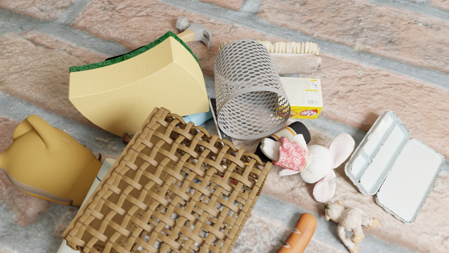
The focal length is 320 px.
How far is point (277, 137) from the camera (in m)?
0.696
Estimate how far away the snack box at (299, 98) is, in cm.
79.1
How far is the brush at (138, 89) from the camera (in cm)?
68.1
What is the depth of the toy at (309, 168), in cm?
67.0
